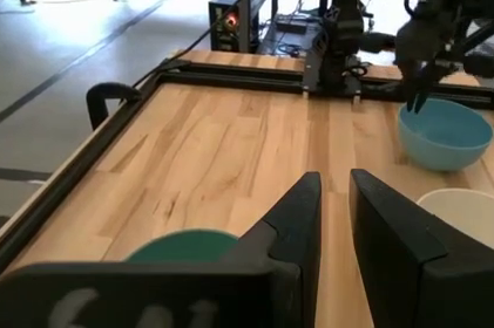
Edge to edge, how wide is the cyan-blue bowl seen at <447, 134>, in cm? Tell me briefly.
The cyan-blue bowl seen at <447, 134> is approximately 15.0 centimetres in width.
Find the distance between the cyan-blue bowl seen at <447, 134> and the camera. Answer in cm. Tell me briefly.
The camera is separated from the cyan-blue bowl seen at <447, 134> by 67.3 centimetres.
